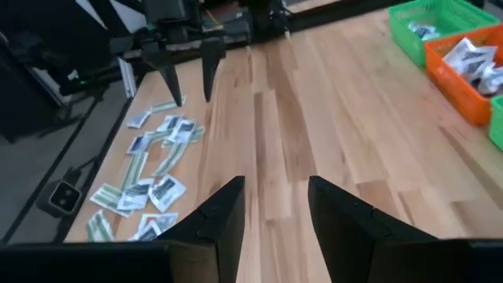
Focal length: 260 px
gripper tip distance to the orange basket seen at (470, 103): 35 centimetres
